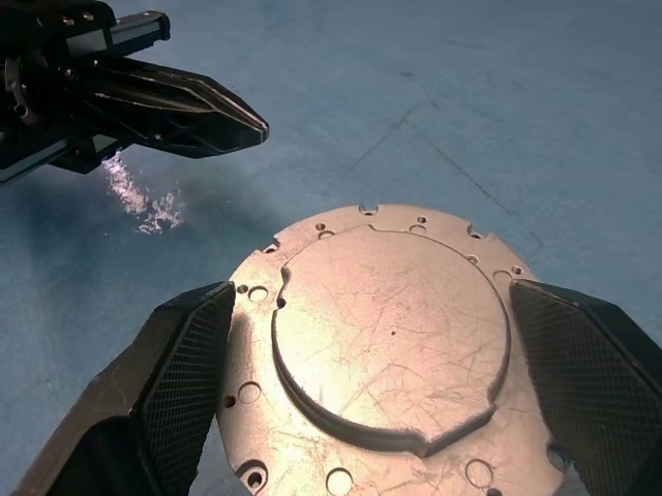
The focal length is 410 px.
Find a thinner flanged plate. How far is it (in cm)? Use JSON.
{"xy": [378, 377], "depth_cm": 8.5}
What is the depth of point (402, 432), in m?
0.077
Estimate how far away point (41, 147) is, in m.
0.147
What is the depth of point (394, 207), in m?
0.122
